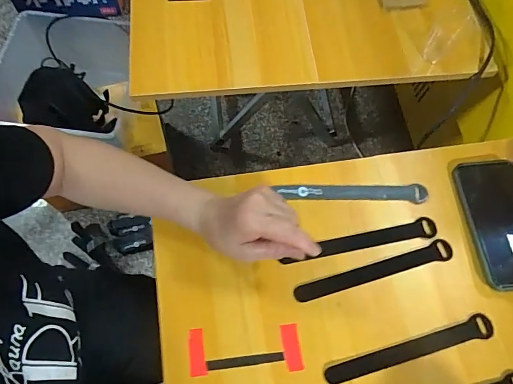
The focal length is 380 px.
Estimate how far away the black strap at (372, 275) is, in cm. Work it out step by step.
Endpoints: (293, 294), (451, 248)
True size ~ 19.5 cm
Size in the image = sqrt((451 - 293)**2 + (294 - 248)**2) = 165 px
Depth = focal length * true size / size in the image = 380 * 19.5 / 165 = 44.9 cm
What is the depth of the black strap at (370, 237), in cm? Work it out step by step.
Endpoints: (319, 246), (435, 226)
True size ~ 14.4 cm
Size in the image = sqrt((435 - 319)**2 + (246 - 226)**2) = 118 px
Depth = focal length * true size / size in the image = 380 * 14.4 / 118 = 46.4 cm
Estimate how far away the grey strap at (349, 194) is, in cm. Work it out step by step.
Endpoints: (278, 193), (427, 193)
True size ~ 19.2 cm
Size in the image = 427 - 278 = 149 px
Depth = focal length * true size / size in the image = 380 * 19.2 / 149 = 49.0 cm
